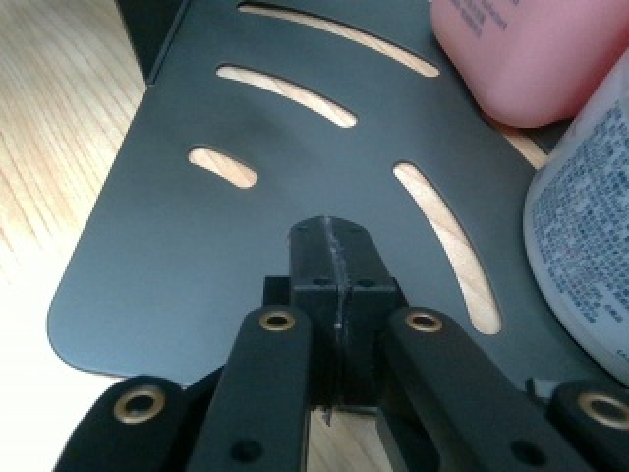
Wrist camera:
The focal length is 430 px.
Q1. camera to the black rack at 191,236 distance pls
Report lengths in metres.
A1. Around 0.12 m.

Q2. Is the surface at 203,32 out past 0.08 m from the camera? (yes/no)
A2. yes

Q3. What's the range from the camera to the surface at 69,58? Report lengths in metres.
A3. 0.16 m or so.

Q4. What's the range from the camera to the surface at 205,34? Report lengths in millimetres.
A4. The surface at 205,34 sits about 166 mm away.

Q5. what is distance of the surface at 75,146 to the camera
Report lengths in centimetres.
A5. Maybe 14 cm.

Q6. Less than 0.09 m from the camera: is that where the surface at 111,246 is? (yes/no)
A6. no

